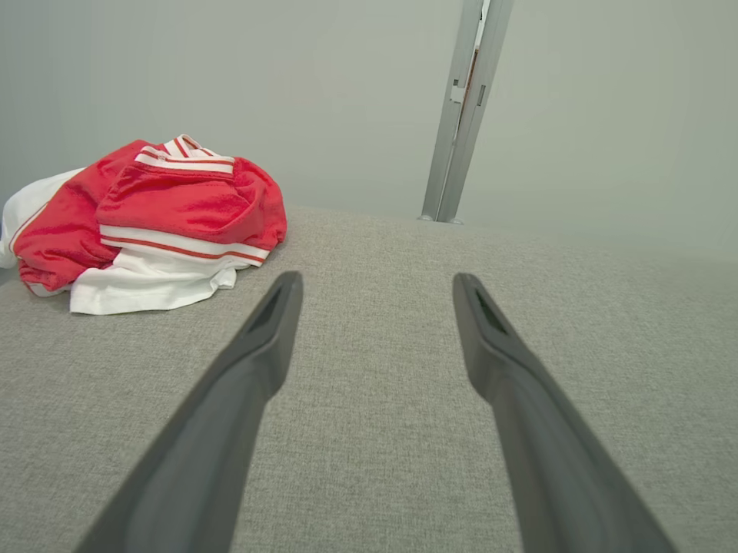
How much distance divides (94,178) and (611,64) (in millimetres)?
774

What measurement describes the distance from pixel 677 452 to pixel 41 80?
3.395 feet

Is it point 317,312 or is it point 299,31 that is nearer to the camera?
point 317,312

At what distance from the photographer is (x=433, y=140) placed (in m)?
0.705

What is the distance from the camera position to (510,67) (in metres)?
0.632

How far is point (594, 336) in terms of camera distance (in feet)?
0.990

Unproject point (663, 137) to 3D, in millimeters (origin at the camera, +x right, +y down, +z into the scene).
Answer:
(556, -263, 683)

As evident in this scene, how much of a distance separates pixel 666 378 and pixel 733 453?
2.30 inches

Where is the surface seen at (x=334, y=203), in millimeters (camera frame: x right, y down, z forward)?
(-73, -154, 782)

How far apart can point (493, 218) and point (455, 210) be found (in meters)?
0.084

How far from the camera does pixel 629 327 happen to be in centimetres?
31.8

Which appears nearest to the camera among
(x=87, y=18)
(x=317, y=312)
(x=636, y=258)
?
(x=317, y=312)

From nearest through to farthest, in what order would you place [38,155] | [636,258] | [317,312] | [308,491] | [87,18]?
[308,491], [317,312], [636,258], [87,18], [38,155]

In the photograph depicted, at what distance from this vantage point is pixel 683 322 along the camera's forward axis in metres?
0.335

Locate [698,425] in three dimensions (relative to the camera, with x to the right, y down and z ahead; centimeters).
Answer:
(21.8, 9.9, 24.4)

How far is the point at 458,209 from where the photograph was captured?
30.88 inches

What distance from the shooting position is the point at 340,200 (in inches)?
30.66

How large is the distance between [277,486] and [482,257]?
29.0 cm

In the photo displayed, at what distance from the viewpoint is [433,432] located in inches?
8.70

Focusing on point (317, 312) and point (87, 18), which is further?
point (87, 18)

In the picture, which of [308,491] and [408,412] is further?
[408,412]

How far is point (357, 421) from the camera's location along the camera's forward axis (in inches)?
8.74

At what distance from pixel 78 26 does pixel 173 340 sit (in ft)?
2.314
